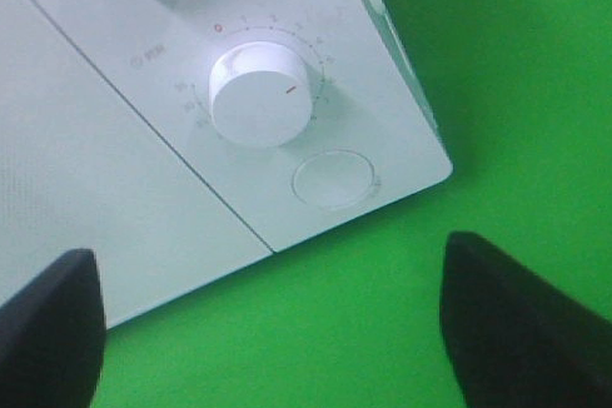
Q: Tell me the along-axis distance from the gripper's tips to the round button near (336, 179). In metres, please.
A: 0.139 metres
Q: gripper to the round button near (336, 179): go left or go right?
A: Right
